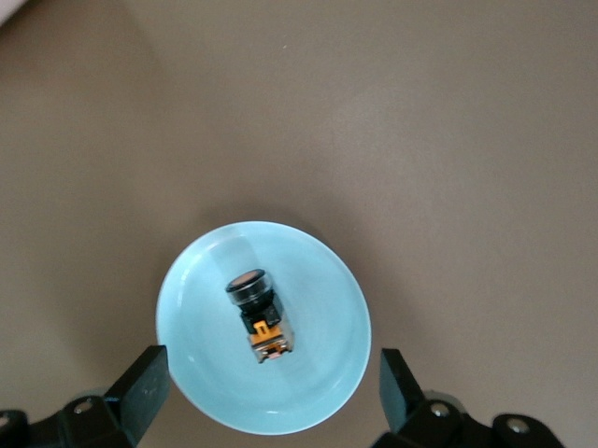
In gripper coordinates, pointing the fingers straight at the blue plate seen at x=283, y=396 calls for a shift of 0.3 cm to the left and 10.6 cm down.
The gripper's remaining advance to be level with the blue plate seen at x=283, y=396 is 13.9 cm.
